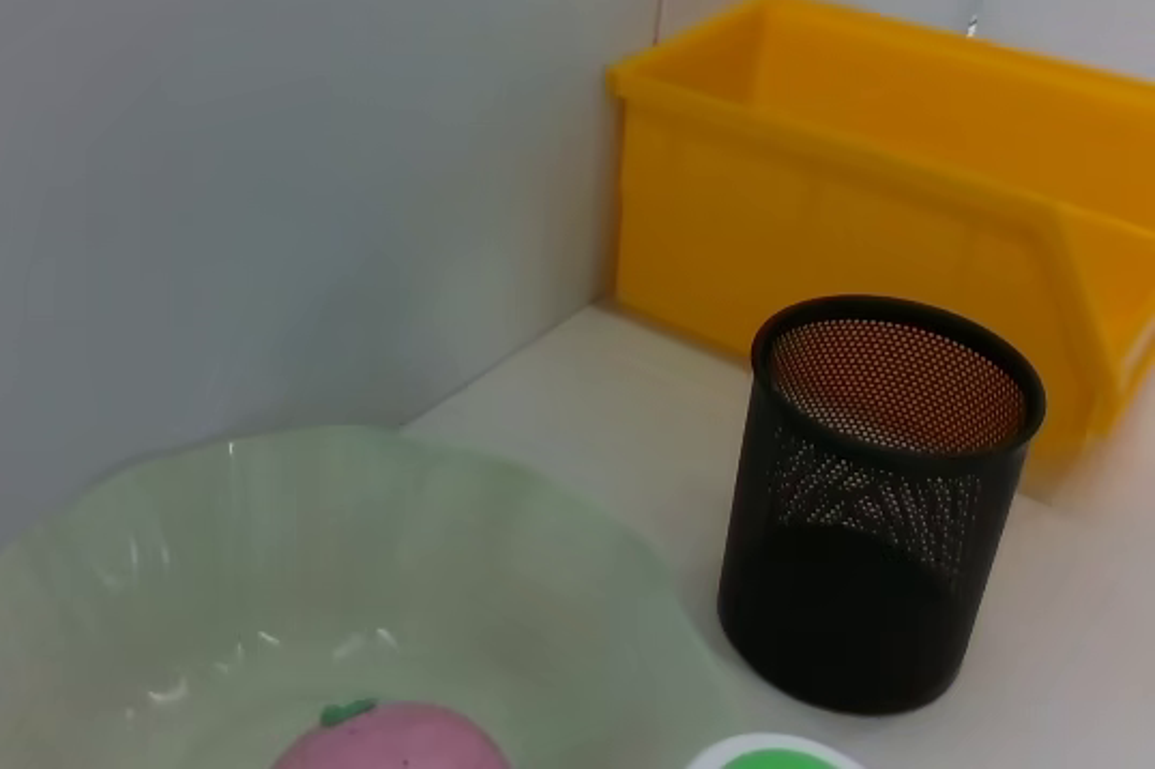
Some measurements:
What's the span of the pen holder along its longest direction?
Best guess, 130 mm.
Need to know the nearer one: the plate or the bin.
Pretty sure it's the plate.
Quick one: depth of the pen holder?
It's about 366 mm away.
